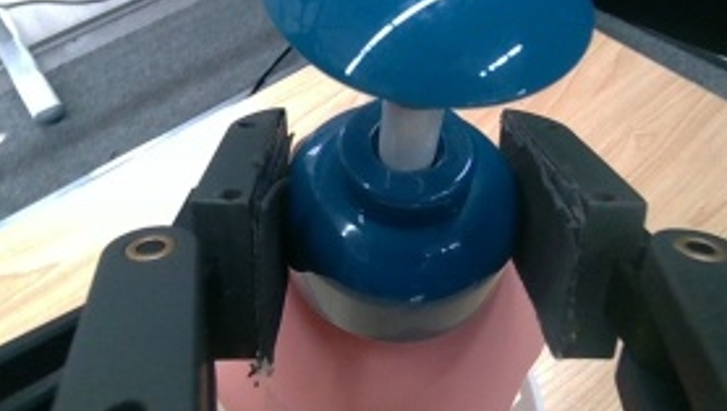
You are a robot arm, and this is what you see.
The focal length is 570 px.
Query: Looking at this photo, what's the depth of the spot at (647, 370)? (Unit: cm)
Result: 7.1
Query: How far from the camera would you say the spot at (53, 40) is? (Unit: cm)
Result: 145.5
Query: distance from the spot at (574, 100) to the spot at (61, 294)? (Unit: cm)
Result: 35.8
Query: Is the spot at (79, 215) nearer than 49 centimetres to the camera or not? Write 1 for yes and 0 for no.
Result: 1
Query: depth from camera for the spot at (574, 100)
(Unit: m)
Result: 0.405
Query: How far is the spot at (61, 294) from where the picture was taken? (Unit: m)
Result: 0.325
